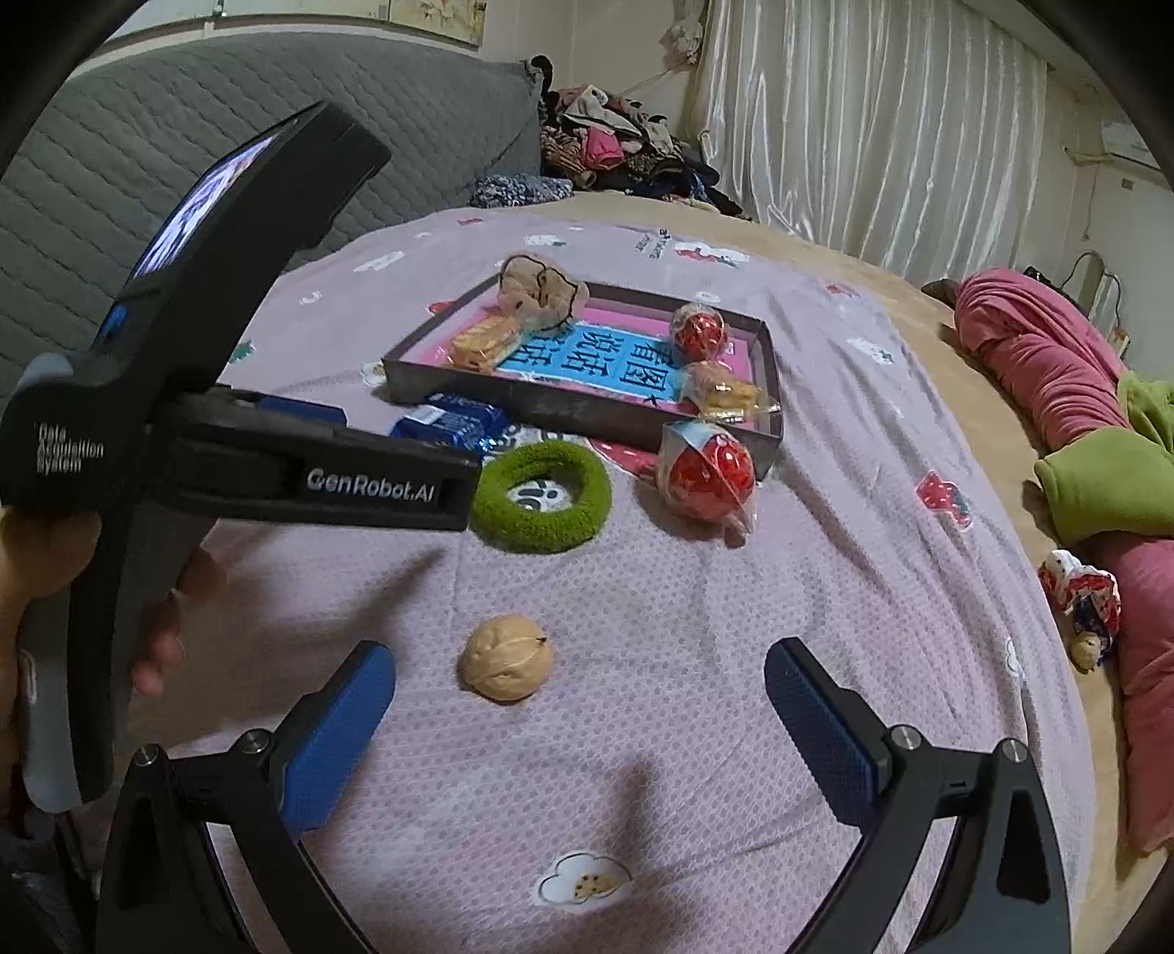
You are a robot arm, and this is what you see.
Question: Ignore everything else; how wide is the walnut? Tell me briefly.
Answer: 1.3 inches

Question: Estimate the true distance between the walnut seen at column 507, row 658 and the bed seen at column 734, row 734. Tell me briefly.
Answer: Estimated: 3.8 inches.

